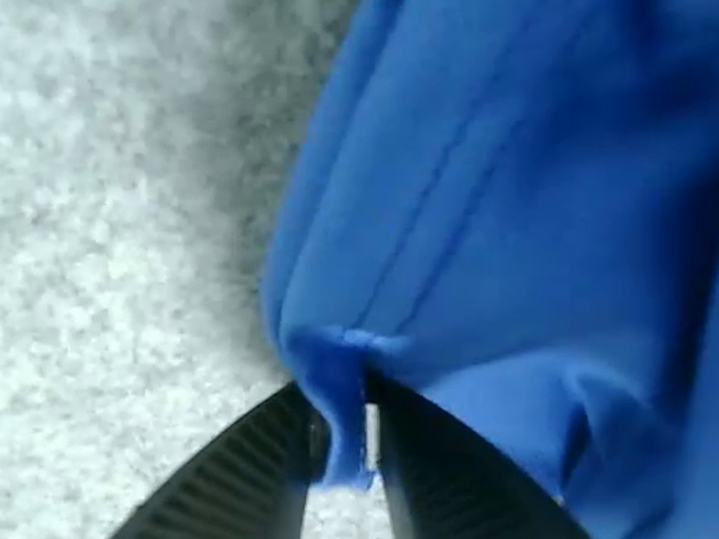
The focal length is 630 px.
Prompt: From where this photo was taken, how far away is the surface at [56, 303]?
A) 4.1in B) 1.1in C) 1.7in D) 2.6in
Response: A

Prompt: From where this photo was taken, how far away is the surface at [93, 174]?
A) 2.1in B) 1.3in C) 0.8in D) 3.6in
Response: D

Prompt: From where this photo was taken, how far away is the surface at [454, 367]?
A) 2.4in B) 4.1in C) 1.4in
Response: B

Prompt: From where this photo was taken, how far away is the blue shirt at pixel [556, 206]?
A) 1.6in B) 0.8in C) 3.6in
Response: C

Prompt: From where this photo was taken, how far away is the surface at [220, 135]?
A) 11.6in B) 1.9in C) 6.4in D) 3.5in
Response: D

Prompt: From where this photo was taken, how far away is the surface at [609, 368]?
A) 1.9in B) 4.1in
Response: B

